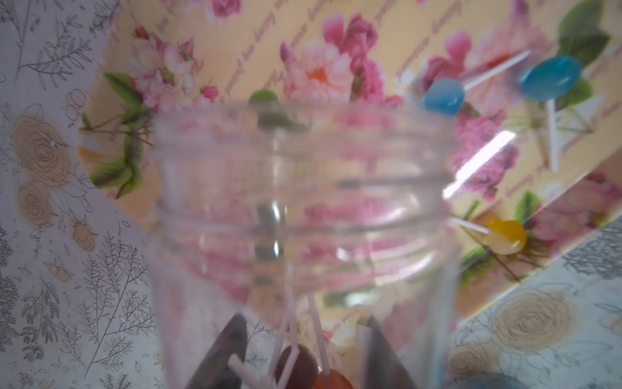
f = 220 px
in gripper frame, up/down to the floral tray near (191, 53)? 10.1cm up.
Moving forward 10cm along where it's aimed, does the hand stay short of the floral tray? No.
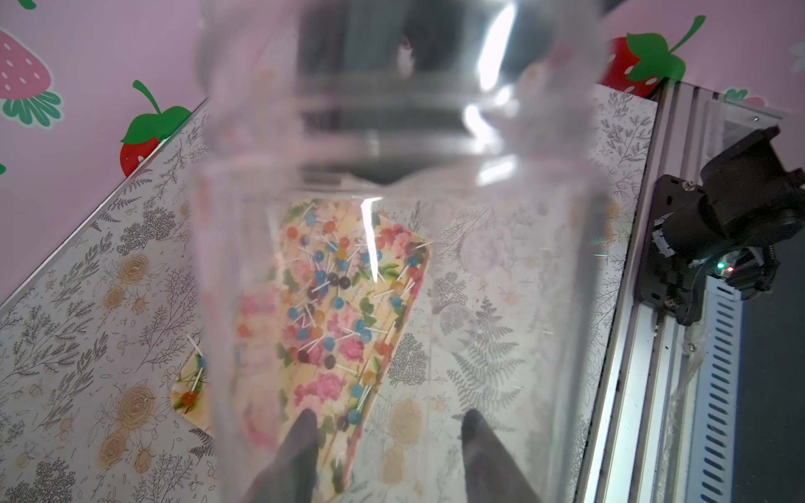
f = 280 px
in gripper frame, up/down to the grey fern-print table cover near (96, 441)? 22.5cm down.
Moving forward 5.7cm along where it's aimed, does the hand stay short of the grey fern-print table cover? Yes.
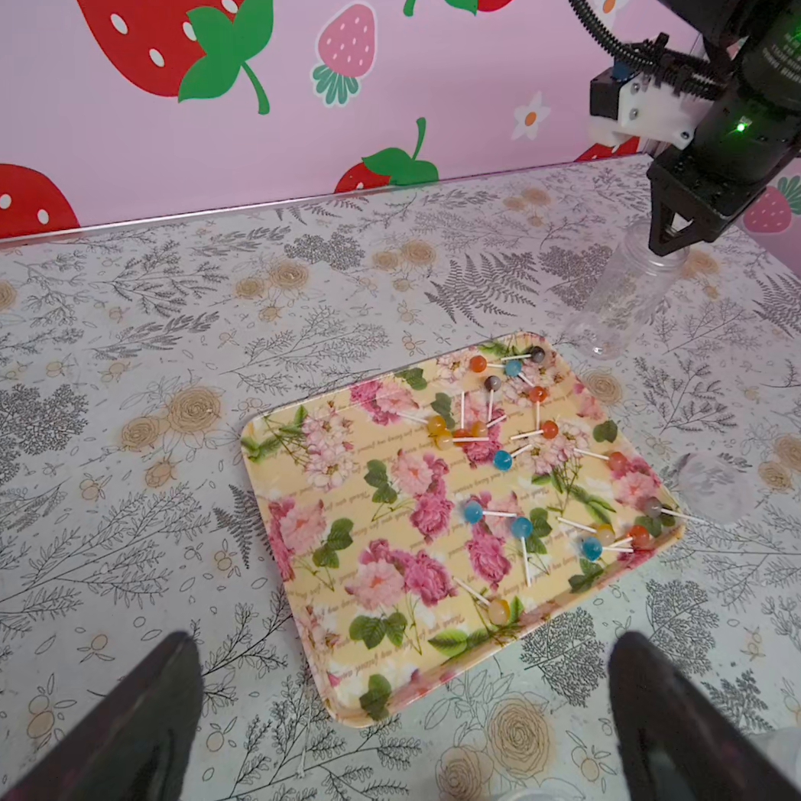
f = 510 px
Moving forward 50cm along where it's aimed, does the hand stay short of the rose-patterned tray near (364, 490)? No.
